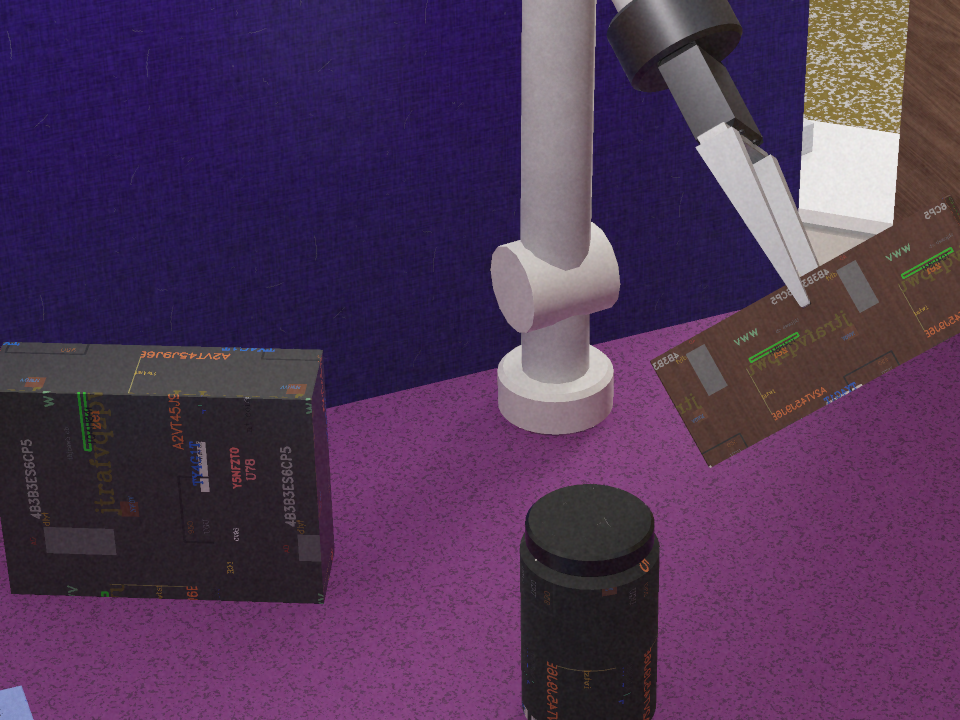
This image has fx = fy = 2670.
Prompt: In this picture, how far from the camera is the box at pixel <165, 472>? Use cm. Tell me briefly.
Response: About 167 centimetres from the camera.

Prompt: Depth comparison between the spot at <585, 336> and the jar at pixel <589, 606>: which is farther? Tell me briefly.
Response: Looks like the spot at <585, 336>.

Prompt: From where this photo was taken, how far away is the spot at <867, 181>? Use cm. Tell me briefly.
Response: It's 254 centimetres away.

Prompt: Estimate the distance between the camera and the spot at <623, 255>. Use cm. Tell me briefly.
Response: Approximately 219 centimetres.

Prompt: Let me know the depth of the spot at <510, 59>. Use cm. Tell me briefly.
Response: Close to 206 centimetres.

